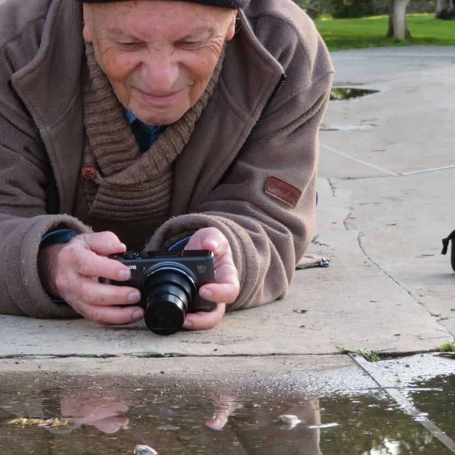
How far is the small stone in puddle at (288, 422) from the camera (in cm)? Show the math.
Opposite edges: (279, 415), (297, 426)
Physical size ≈ 4.5 cm
Size in the image = √((297 - 279)² + (426 - 415)²) = 21 px
Focal length ≈ 1170 px
Distance = focal length · physical size / size in the image = 1170 · 4.5 / 21 = 250.7 cm
